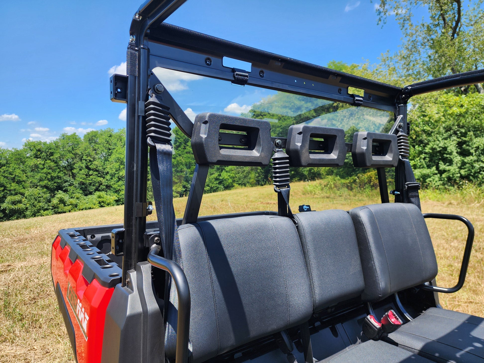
| the black plastic housing @ column 231, row 153 distance from lens (metres) | 1.39 |
| dist the spot at column 167, row 213 to the black grab bar @ column 465, row 252 (metres) | 1.69 |
| the seat cushion @ column 330, row 256 depth (from camera) (metres) | 1.61 |
| range the black plastic housing @ column 231, row 153 to the seat cushion @ column 330, row 256 (metres) | 0.65 |
| the polycarbonate rear windshield @ column 266, row 104 z-depth (metres) | 1.69 |
| range to the black grab bar @ column 465, row 252 (metres) | 1.99 |
| estimated depth of the spot at column 167, row 213 (metres) | 1.15 |
| camera range to the spot at column 213, row 50 (metres) | 1.42 |
